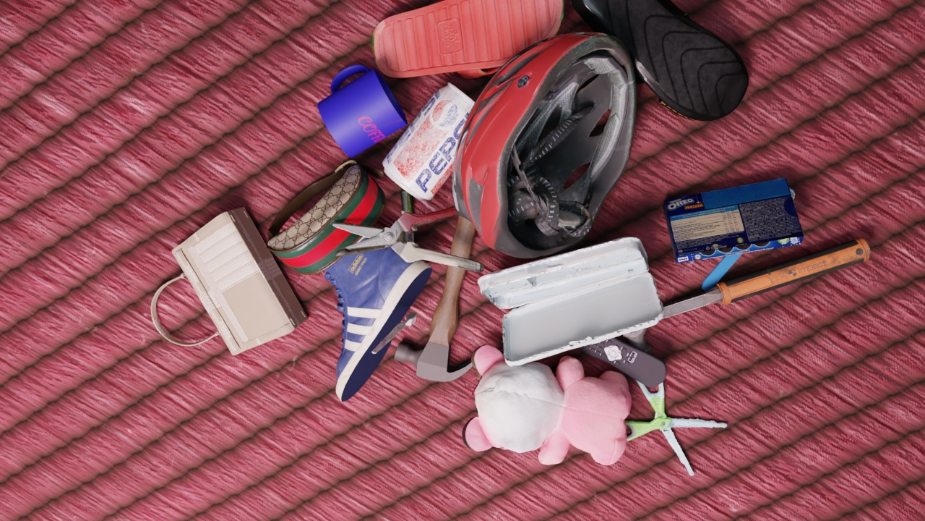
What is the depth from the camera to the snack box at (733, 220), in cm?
82.6
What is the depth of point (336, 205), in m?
0.805
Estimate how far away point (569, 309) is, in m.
0.760
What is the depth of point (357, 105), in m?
0.803
